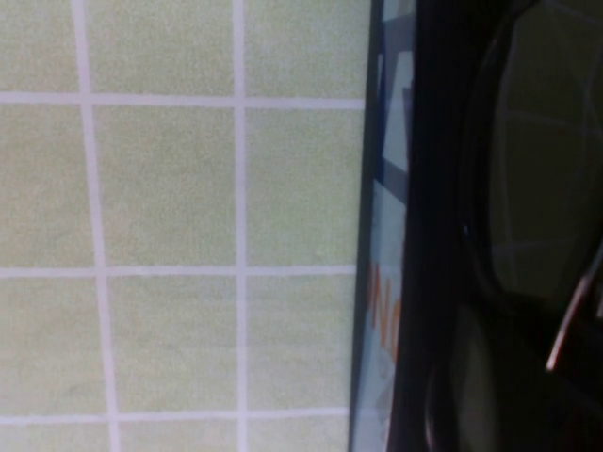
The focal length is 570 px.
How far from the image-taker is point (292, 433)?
0.591 ft

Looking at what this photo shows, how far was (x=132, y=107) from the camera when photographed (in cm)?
14.7

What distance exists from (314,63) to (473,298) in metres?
0.071

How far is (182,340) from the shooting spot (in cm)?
16.7

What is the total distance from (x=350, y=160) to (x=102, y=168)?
0.066 m

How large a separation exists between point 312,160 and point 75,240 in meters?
0.068

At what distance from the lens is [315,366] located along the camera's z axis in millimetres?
173

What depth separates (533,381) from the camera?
0.270ft

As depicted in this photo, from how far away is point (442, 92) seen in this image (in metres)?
0.116

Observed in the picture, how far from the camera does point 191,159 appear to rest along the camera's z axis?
0.498ft

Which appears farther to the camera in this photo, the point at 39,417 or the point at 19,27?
the point at 39,417

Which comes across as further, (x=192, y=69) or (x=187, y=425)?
(x=187, y=425)

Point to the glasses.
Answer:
[528, 187]

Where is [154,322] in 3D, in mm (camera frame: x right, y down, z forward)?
(-42, 24, 165)

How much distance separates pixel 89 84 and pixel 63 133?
0.014 meters

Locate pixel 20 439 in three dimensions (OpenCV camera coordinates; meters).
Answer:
(-0.084, 0.061, 0.174)

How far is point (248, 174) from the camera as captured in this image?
15.4 centimetres
